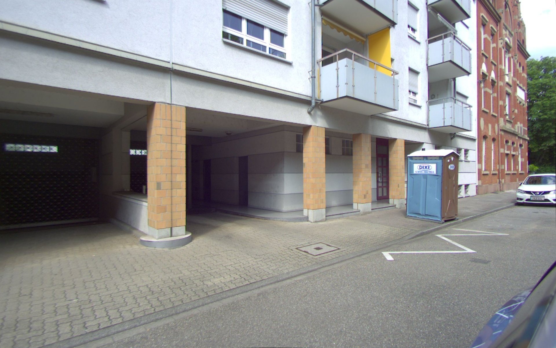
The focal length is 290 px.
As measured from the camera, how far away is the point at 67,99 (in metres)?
7.15

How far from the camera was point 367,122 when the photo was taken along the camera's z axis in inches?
411

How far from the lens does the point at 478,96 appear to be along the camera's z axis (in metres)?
18.4

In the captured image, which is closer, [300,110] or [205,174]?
[300,110]

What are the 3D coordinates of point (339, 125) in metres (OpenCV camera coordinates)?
(2.11, -1.42, 9.33)

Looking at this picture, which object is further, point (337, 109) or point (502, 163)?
point (502, 163)

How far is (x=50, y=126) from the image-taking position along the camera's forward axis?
971 cm

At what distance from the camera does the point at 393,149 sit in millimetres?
12028

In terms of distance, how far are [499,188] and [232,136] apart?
813 inches

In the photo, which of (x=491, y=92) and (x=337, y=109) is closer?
(x=337, y=109)

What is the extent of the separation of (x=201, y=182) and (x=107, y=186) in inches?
205

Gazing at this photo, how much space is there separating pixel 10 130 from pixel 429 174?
13.3m

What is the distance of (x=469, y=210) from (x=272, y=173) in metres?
7.83

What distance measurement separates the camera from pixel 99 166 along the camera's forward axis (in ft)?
34.9

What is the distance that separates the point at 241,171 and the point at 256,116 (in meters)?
5.00

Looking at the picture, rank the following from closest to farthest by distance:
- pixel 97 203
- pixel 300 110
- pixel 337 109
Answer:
pixel 300 110 → pixel 337 109 → pixel 97 203

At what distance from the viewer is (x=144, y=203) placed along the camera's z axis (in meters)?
6.46

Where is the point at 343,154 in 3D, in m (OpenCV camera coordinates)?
(2.78, -0.62, 11.60)

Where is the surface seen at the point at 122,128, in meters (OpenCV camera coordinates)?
(-4.92, -1.31, 9.29)

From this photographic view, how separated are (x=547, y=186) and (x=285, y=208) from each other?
12.8 meters

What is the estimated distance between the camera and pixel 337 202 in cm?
1132

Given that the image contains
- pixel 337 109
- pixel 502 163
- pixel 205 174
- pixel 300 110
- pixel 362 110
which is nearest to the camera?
pixel 300 110

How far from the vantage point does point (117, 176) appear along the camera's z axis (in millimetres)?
9267
